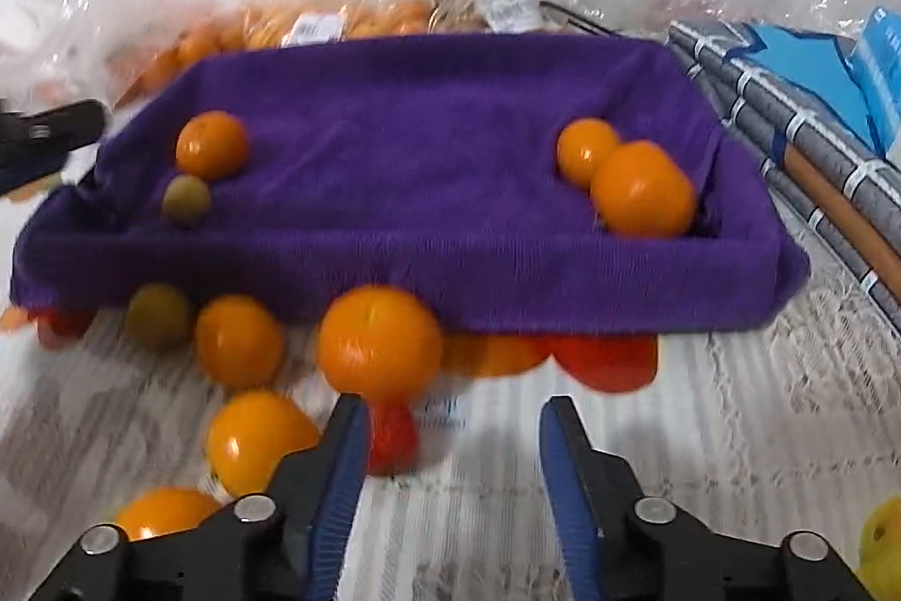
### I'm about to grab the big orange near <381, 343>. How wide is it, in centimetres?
Somewhere near 4.0 centimetres.

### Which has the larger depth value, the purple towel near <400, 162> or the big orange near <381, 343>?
Farther: the purple towel

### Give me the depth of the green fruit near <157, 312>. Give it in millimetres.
Approximately 183 millimetres.

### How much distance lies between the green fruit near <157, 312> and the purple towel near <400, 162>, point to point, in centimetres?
Around 14.3 centimetres.

